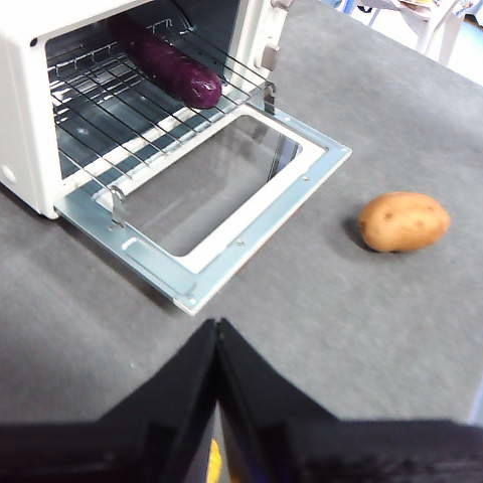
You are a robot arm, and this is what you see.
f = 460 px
(1) Give your best guess for how wide the brown potato at pixel <403, 221> is. Measure in cm. Leave out the unit.
Solution: 6.3
(2) the eggplant at pixel <169, 65>, width
Measure in cm. Leave out the unit.
Solution: 4.3
(3) depth of the eggplant at pixel <169, 65>
Measure in cm. Leave out the unit.
Solution: 49.9
(4) I'd like the real length of the brown potato at pixel <403, 221>, please. Measure in cm. Leave out the unit.
Solution: 9.3
(5) What's the length of the vector from the oven door at pixel <218, 191> to the eggplant at pixel <169, 65>, in cm? Leave out the unit.
Solution: 14.6
(6) depth of the oven door at pixel <218, 191>
Measure in cm. Leave out the unit.
Solution: 51.3
